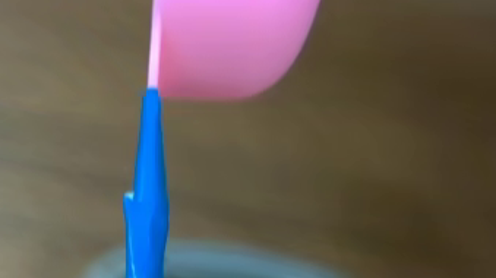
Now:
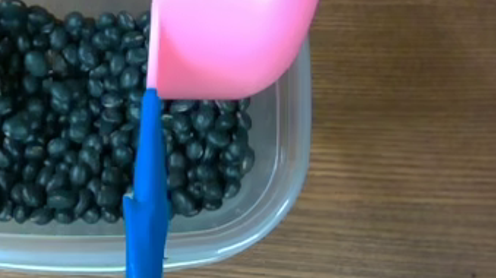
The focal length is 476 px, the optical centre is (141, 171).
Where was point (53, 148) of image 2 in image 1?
out of view
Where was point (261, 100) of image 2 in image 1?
out of view
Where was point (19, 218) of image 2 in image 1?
out of view
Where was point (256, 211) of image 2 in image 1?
out of view
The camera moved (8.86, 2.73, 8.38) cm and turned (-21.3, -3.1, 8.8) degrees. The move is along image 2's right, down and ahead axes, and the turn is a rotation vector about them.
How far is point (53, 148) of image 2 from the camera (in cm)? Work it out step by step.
In image 1: out of view, so can't triangulate
Estimated depth ≈ 20.0 cm
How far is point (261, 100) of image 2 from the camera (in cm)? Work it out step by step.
In image 1: out of view, so can't triangulate
Estimated depth ≈ 19.3 cm
